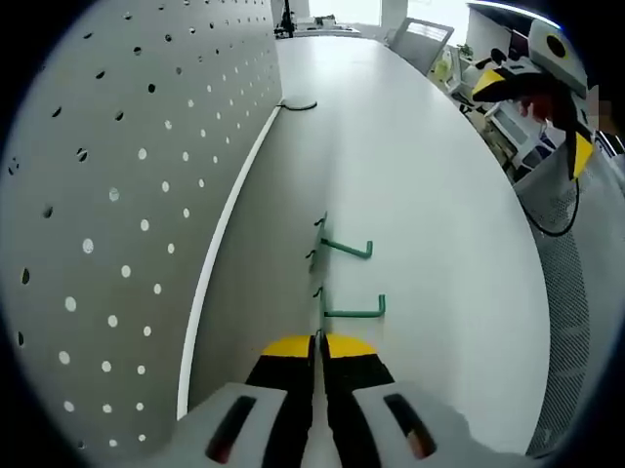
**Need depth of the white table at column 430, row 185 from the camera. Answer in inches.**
7.2 inches.

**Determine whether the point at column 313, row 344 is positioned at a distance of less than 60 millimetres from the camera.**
Nope.

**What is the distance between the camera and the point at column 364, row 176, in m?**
0.190 metres.

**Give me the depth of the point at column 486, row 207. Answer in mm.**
170 millimetres.

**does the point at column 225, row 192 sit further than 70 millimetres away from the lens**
Yep.

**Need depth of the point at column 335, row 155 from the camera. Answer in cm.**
20.6 centimetres.

